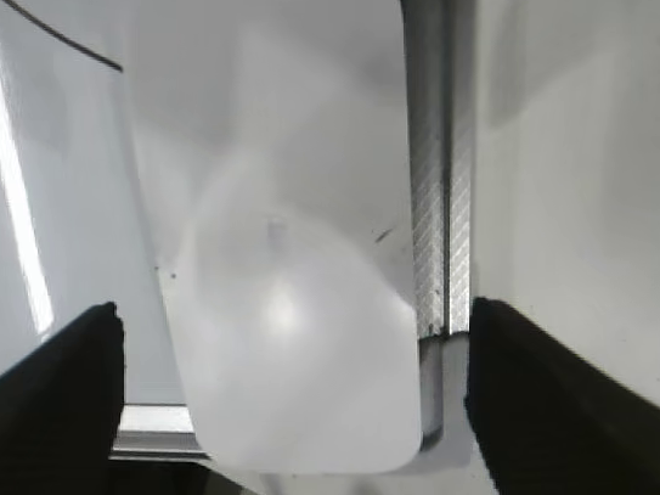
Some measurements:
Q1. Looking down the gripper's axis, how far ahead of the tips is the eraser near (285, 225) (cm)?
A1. 1.8 centimetres.

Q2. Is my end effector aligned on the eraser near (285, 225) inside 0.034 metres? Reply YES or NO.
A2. YES

